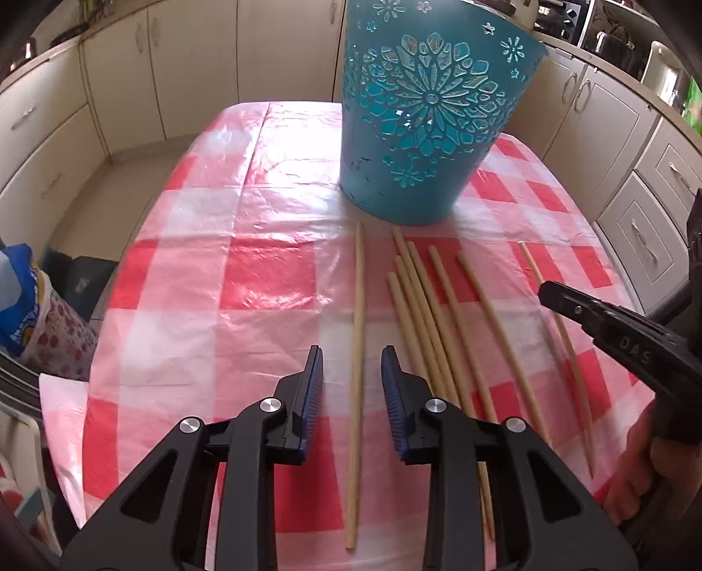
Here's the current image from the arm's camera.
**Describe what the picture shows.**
A black gripper reaches over a table with a checked red and white cover, where thin wooden sticks lie near a teal basket with flower cut-outs, while a hand holds another black tool at the right and kitchen cabinets line the background.

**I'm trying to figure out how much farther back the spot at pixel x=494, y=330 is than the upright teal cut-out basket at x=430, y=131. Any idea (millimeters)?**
28

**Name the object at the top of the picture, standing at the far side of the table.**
It is a teal basket with flower-shaped cut-outs.

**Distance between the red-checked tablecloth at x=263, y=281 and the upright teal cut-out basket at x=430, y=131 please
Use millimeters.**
127

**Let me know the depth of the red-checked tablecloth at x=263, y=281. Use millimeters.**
150

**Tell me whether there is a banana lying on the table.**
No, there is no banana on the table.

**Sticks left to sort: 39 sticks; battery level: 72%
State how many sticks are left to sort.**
39 sticks

